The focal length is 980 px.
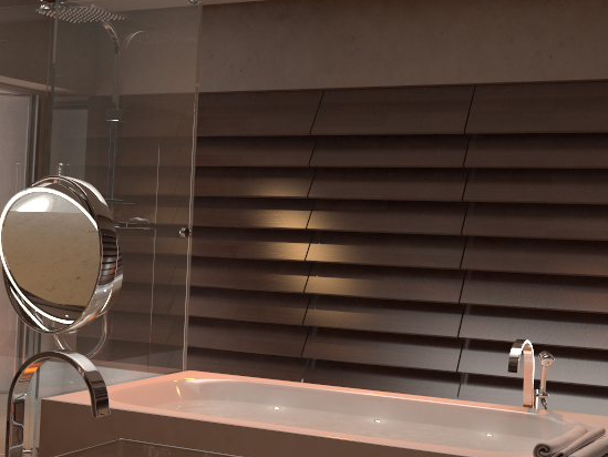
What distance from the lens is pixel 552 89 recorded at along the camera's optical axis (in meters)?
5.32

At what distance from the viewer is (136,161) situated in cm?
409

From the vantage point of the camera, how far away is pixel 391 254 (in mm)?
5652

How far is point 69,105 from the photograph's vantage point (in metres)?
3.74

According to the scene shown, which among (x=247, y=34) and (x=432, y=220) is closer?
(x=432, y=220)

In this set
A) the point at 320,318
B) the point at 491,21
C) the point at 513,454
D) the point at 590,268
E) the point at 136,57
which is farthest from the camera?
the point at 320,318

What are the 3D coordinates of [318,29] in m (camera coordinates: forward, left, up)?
(5.97, -0.09, 1.22)

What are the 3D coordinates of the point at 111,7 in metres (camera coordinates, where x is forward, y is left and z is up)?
(3.92, 0.76, 0.88)

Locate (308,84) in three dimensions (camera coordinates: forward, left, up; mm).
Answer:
(5995, -28, 878)

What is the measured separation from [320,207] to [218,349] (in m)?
1.15

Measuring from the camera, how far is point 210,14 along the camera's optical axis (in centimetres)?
635

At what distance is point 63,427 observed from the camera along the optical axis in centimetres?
361

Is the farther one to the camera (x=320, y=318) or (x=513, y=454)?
(x=320, y=318)

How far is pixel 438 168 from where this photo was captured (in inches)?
220

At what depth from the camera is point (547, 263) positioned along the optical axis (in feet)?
17.1

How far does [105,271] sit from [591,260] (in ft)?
14.3

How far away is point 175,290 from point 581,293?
2.17m

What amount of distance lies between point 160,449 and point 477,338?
402cm

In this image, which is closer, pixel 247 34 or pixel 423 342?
pixel 423 342

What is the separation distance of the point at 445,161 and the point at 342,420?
2119 mm

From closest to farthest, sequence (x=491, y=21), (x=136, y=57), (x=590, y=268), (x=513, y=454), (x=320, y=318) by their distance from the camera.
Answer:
(x=513, y=454) < (x=136, y=57) < (x=590, y=268) < (x=491, y=21) < (x=320, y=318)

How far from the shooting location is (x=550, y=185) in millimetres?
5219

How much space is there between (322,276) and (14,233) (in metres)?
4.73
